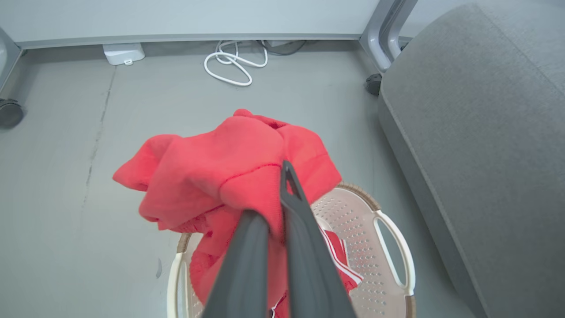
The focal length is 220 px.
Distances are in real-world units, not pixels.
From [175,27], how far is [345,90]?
49.2 centimetres

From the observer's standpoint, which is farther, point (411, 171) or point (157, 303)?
point (411, 171)

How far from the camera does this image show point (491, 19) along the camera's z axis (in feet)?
0.99

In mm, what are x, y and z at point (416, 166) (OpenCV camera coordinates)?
(265, 27, 422)

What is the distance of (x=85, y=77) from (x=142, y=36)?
0.18 metres

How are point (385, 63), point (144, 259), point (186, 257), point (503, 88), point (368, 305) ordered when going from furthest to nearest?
1. point (385, 63)
2. point (144, 259)
3. point (368, 305)
4. point (503, 88)
5. point (186, 257)

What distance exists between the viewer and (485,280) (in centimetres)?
30.2

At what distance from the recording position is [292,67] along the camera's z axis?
658 mm

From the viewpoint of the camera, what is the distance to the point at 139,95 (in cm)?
52.6

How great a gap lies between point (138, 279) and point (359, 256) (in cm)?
38.0

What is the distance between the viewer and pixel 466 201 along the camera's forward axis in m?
0.33

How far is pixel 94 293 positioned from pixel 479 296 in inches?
24.40

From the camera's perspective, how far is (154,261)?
375mm

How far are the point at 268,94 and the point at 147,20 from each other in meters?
0.34

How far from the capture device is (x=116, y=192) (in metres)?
0.41

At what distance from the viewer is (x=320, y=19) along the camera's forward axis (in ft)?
1.94

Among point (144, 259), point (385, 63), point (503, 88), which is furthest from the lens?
point (385, 63)

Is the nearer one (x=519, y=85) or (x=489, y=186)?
(x=519, y=85)

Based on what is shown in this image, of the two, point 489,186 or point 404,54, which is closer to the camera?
point 489,186

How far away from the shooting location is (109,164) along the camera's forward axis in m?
0.44

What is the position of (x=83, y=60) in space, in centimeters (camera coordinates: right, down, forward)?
(-53.8, -25.1, 55.0)

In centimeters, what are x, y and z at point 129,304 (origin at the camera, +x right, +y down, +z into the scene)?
(-25.3, 25.1, 34.0)

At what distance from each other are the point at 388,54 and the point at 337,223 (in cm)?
57.0
